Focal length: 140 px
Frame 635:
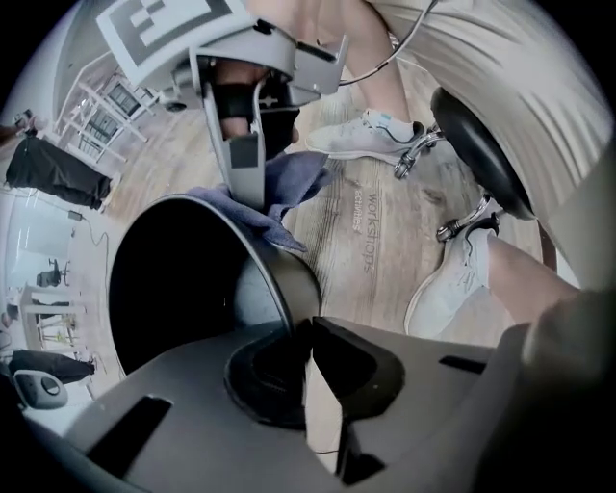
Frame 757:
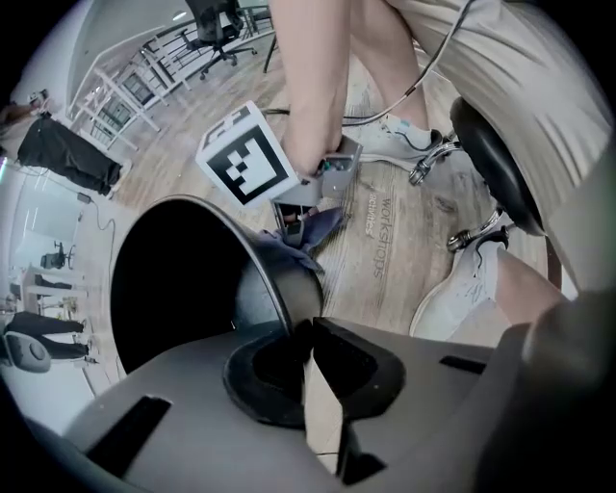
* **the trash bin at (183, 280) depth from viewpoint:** 15 cm
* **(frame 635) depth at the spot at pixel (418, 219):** 31 cm
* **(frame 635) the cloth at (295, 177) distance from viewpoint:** 14 cm
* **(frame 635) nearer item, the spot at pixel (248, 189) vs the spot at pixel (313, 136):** the spot at pixel (248, 189)
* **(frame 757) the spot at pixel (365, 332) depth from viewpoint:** 8 cm
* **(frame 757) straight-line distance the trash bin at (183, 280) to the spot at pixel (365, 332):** 21 cm
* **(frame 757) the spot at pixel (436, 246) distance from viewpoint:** 29 cm
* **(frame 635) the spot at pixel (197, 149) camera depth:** 45 cm
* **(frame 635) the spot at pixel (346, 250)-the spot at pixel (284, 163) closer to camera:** the spot at pixel (284, 163)
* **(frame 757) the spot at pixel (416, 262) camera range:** 29 cm
